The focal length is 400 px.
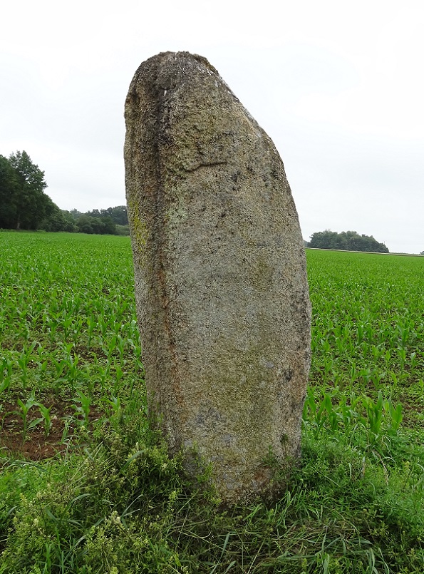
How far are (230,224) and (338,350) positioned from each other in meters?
4.42

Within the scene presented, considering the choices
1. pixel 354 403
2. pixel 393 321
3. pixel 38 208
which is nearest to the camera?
pixel 354 403

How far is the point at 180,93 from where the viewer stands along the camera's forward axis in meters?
2.08

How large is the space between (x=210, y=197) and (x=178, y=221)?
0.21 metres

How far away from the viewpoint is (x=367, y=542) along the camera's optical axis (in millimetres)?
1885

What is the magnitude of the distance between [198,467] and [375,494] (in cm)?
98

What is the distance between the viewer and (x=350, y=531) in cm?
196

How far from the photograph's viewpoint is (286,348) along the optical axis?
2.27 metres

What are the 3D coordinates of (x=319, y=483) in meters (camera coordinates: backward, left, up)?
(-2.27, -0.62, -1.12)

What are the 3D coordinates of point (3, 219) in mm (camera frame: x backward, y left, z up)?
(-45750, 24040, 7739)

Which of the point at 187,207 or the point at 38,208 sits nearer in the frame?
the point at 187,207

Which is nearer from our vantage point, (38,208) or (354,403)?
(354,403)

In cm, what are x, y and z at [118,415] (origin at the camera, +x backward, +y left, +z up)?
(-224, 53, -73)

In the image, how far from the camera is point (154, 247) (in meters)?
2.13

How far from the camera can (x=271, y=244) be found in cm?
223

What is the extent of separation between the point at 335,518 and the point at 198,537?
0.71m

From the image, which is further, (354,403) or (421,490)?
(354,403)

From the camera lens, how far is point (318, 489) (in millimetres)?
2258

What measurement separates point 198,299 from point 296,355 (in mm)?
713

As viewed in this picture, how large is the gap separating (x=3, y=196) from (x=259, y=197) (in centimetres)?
4977

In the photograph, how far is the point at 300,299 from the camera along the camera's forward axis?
2342 millimetres

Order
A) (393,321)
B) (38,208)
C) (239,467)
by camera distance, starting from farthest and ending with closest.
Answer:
1. (38,208)
2. (393,321)
3. (239,467)

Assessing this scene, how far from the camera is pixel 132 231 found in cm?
234
